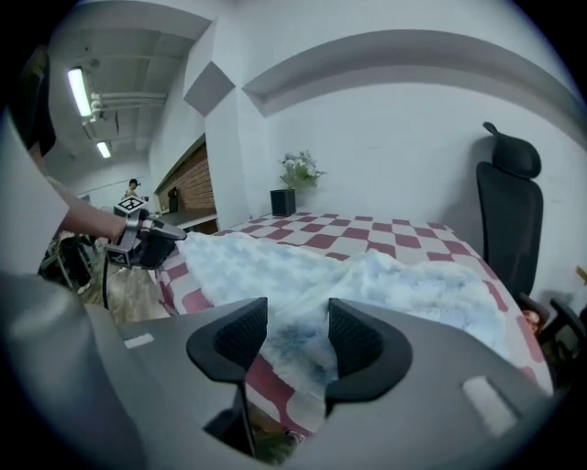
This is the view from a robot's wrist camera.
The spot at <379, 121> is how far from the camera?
417 mm
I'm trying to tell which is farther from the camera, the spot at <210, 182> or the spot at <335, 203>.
The spot at <210, 182>
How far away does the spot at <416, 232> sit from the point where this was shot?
338 mm
